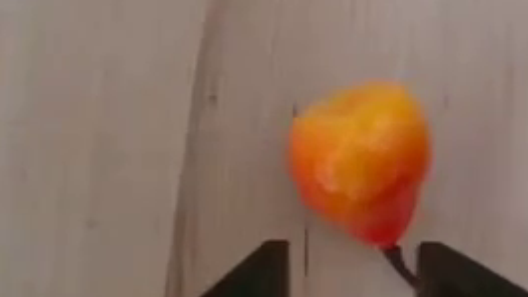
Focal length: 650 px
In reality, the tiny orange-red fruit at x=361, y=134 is 2.8 centimeters wide.
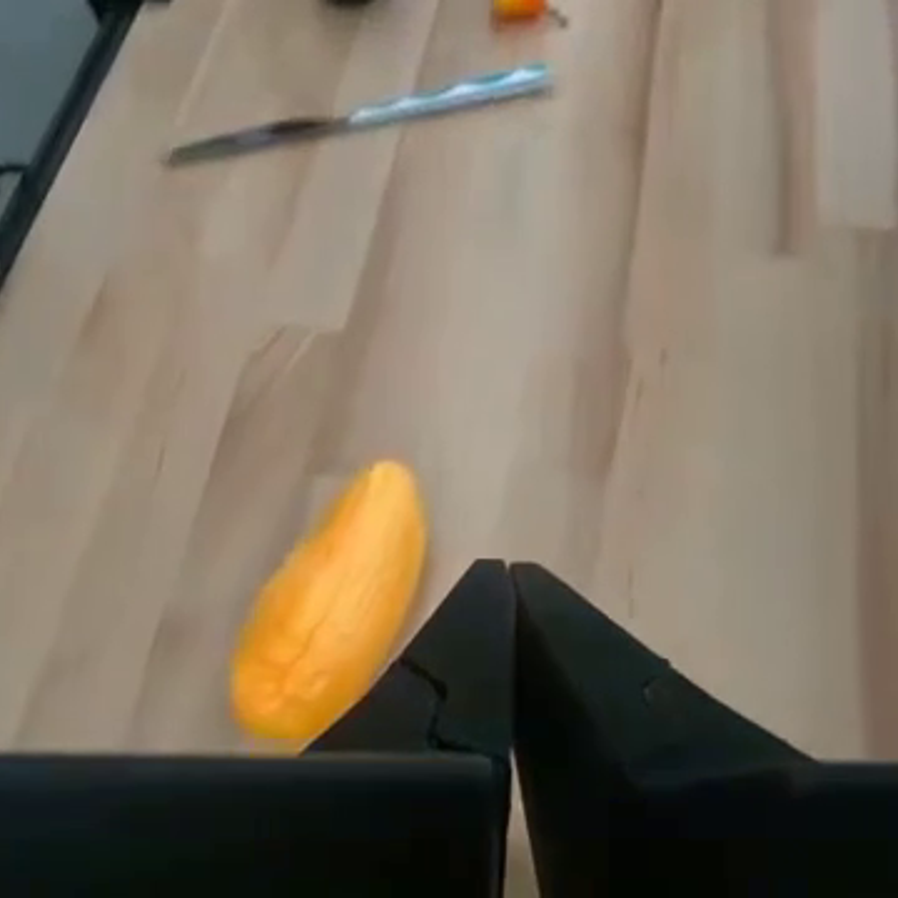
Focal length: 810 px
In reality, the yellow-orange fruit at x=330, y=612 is 5.4 centimeters wide.
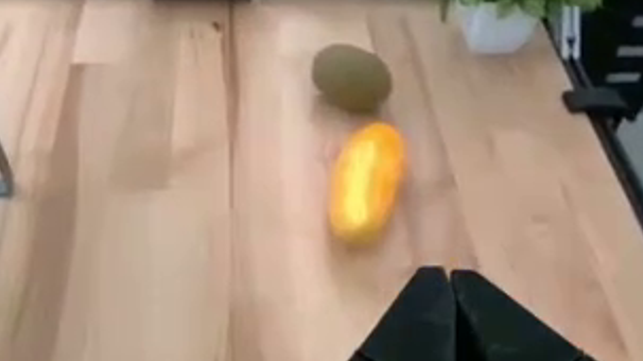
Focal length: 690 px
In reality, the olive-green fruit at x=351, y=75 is 7.0 centimeters wide.
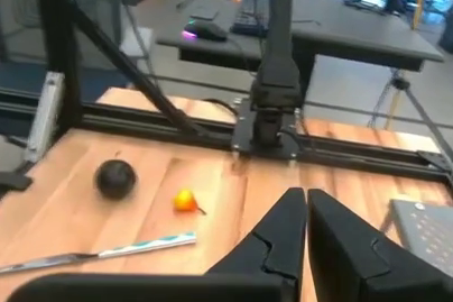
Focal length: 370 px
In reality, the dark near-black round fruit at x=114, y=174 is 5.5 centimeters wide.
